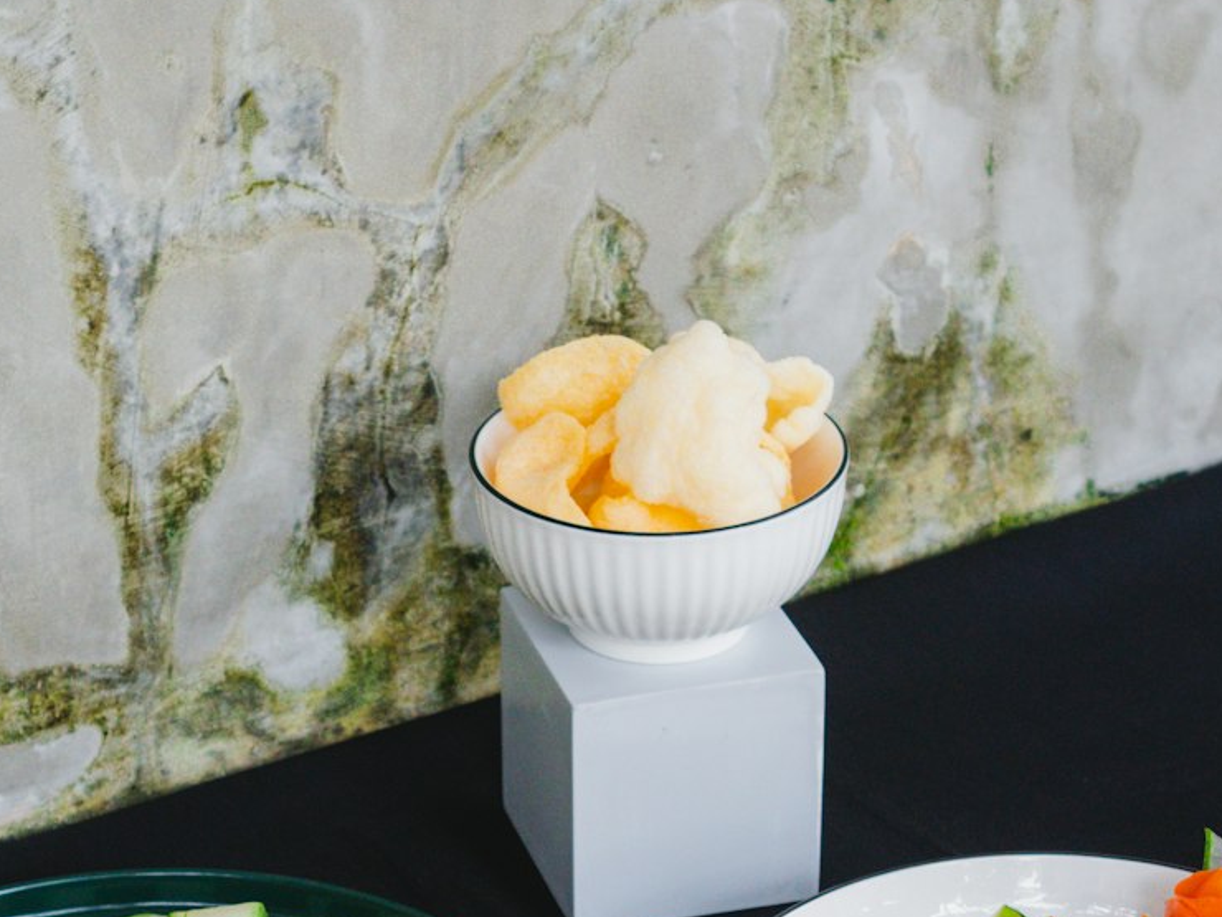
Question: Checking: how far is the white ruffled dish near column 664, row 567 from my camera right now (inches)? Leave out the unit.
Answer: 47.7

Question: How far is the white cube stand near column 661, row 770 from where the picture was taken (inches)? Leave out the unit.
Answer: 49.0

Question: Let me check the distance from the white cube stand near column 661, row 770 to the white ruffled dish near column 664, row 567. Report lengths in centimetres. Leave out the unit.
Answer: 7.1

